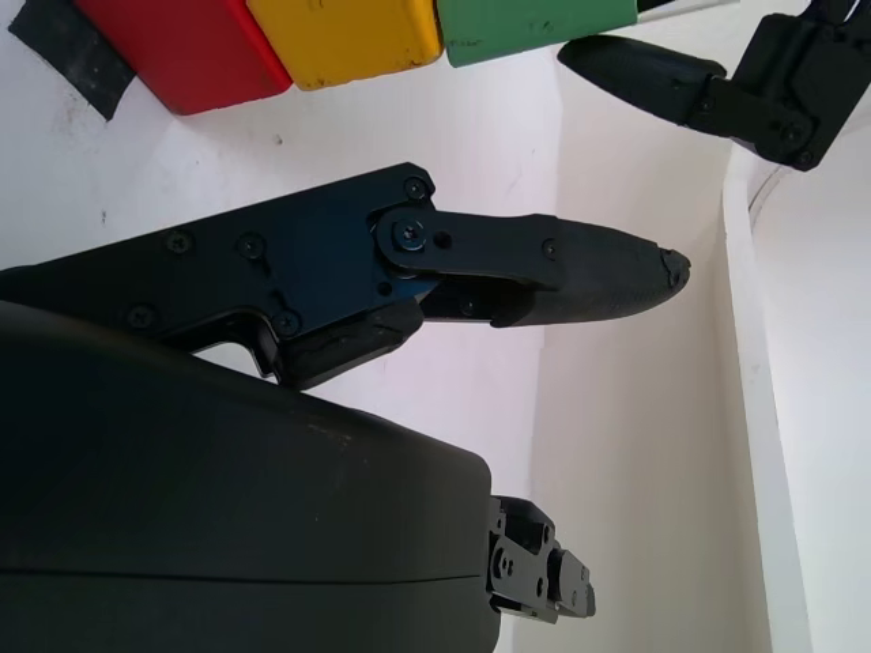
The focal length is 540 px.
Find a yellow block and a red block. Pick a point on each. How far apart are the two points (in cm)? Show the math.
Yellow block: at (328, 41), depth ≈ 14.1 cm
Red block: at (200, 53), depth ≈ 15.0 cm
Offset in the image plane ≈ 3.9 cm
Depth offset = 15.0 − 14.1 = 0.9 cm
Total distance = √(offset in the image plane² + depth offset²) = √(3.9² + 0.9²) = 4.0 cm
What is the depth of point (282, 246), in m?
0.081
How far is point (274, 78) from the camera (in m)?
0.152
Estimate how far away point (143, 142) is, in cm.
16.5
